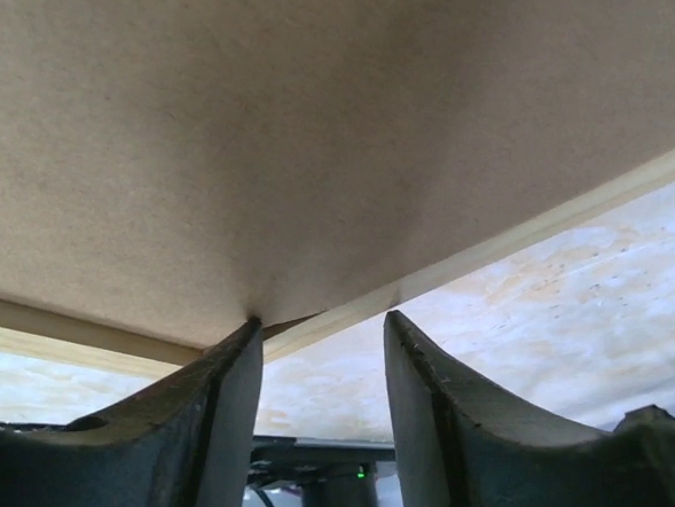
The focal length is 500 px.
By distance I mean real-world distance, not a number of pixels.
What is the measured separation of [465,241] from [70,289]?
0.11 m

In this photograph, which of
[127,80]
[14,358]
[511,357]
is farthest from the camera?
[511,357]

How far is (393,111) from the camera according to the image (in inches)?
3.77

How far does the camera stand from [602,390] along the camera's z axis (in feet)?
1.15

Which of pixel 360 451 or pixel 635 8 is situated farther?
pixel 360 451

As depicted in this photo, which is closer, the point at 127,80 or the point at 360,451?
the point at 127,80

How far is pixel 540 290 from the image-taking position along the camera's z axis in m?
0.18

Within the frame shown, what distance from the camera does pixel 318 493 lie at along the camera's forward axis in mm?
379

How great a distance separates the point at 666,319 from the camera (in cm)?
23.6

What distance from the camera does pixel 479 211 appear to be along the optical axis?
0.13m

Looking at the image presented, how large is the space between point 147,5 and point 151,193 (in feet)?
0.14

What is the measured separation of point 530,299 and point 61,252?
0.514 feet

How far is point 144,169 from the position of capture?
99 millimetres

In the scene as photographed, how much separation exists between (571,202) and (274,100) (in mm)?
86

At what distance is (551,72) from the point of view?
0.09 m

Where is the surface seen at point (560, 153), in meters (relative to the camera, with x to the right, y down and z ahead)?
(0.051, -0.023, 0.114)

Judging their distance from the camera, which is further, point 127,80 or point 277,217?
point 277,217

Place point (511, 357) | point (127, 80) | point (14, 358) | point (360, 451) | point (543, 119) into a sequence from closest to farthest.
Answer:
point (127, 80) < point (543, 119) < point (14, 358) < point (511, 357) < point (360, 451)

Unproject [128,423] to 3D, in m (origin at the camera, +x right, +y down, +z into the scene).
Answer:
(-0.030, 0.024, 0.070)

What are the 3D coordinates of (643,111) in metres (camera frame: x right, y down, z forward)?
(0.066, -0.031, 0.107)

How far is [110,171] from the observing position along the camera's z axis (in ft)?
0.32

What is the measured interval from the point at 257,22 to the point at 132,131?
0.03 metres

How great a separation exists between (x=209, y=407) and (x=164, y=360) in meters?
0.08
